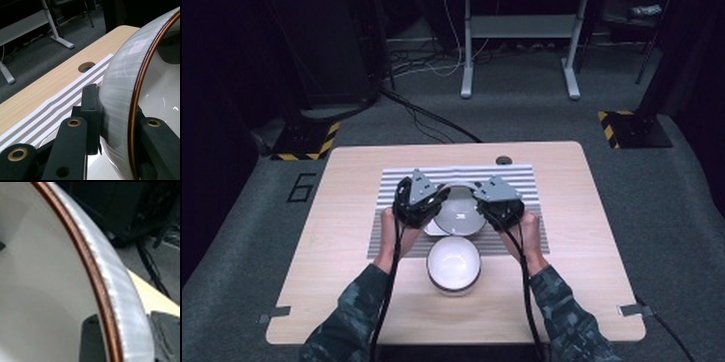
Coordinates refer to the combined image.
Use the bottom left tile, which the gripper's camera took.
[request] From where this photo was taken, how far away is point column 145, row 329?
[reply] 8.4 centimetres
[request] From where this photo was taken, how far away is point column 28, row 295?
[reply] 13.5 centimetres
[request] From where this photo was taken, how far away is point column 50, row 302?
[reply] 13.0 centimetres
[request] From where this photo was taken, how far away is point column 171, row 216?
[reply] 170.2 centimetres
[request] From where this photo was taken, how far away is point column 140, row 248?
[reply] 189.1 centimetres
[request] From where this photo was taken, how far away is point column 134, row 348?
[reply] 7.5 centimetres
